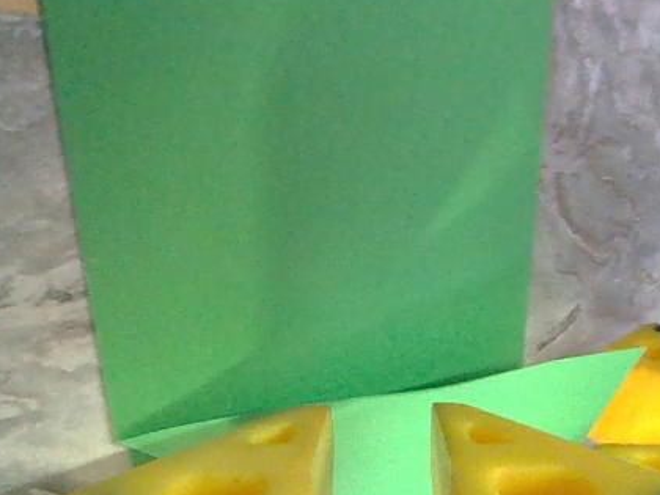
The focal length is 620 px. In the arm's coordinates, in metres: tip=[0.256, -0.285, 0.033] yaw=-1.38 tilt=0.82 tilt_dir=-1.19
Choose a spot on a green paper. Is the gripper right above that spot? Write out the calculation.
Green paper: pixel (297, 21)
Where the gripper would land: (291, 384)
Gap right in the picture ≈ 0.004 m
Gap up in the picture ≈ 0.060 m
Picture right, in the arm's axes = (cos(yaw), sin(yaw)) = (cos(-1.38), sin(-1.38)) = (0.190, -0.982)
Picture up, in the arm's axes = (-sin(yaw), cos(yaw)) = (0.982, 0.190)
Move = gap right × picture right + gap up × picture up = 0.004 × (0.190, -0.982) + 0.060 × (0.982, 0.190) = (0.060, 0.007) m
New position = tip + move = (0.256, -0.285) + (0.060, 0.007) = (0.316, -0.278) m
Distance to move = √(0.060² + 0.007²) = 0.060 m
Lined up (within 0.02 m)? 0.060 ≥ 0.02, so no
